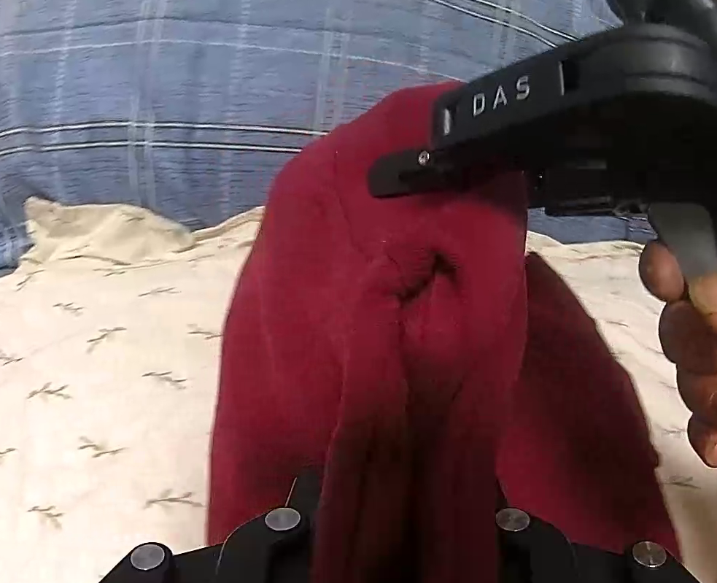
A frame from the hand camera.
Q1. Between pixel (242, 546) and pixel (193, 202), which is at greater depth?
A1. Pixel (193, 202).

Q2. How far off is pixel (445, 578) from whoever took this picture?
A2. About 7.2 centimetres.

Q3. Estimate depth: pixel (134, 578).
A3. About 6.1 centimetres.

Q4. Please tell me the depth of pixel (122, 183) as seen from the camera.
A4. About 33.3 centimetres.

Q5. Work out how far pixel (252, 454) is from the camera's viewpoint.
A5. About 12.7 centimetres.

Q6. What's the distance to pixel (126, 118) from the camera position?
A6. About 31.5 centimetres.

